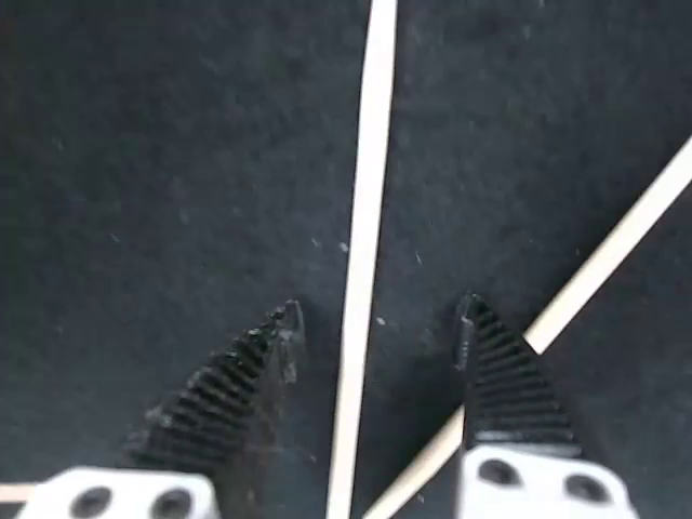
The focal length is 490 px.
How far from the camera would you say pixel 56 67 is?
0.11 m

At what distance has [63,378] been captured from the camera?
13.0 centimetres

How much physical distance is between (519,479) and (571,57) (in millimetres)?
90

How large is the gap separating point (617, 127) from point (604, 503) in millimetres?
85

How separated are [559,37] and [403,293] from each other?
2.73 inches

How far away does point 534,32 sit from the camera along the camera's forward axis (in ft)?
0.36

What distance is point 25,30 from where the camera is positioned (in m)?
0.10

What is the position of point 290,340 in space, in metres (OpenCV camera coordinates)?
(-0.012, 0.021, 0.116)

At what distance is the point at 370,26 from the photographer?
0.11m

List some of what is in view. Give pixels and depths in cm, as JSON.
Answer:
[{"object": "loose thin wooden chopstick", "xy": [367, 195], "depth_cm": 11.8}]

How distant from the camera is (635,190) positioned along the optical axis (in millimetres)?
123

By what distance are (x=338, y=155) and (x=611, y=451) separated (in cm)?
12.2

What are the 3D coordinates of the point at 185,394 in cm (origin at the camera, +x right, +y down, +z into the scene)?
(-2.9, 2.7, 9.4)

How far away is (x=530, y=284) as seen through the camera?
0.13m

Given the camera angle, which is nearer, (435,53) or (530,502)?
(530,502)

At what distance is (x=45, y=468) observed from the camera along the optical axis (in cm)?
13.8

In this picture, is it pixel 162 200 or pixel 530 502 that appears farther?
pixel 162 200

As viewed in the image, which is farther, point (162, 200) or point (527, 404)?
point (162, 200)
